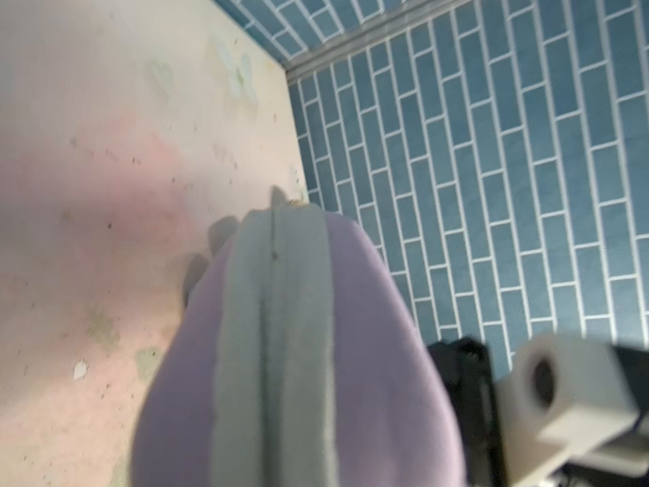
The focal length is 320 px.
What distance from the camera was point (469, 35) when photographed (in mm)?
648

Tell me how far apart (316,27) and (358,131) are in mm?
210

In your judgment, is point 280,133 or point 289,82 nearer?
point 280,133

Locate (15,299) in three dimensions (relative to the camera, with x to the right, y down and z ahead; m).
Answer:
(-0.194, 0.032, 0.177)

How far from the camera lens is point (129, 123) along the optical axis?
11.19 inches

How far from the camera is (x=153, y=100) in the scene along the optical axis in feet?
1.04

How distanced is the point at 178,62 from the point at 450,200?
0.55 metres

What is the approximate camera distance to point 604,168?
0.61 metres

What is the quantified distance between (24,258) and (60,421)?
4.07 inches

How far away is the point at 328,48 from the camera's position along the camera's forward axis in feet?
2.21

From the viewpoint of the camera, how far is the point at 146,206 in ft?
0.94

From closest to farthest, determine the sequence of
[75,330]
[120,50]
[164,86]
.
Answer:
[75,330] < [120,50] < [164,86]

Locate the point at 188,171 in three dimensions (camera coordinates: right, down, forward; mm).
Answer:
(-157, -76, 349)

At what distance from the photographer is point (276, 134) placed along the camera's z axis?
613mm

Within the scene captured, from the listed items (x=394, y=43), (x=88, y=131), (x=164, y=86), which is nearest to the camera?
(x=88, y=131)

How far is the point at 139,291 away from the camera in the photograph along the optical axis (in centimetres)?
26.1

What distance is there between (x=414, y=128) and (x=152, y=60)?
519 millimetres

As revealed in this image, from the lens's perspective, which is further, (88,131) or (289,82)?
(289,82)

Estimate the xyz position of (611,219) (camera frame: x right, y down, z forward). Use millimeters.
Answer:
(497, -38, 616)

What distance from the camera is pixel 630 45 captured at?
58.9 centimetres

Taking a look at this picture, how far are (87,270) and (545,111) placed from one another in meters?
0.74

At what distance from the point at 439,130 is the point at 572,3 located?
0.26m

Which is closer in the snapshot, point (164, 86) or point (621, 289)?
point (164, 86)
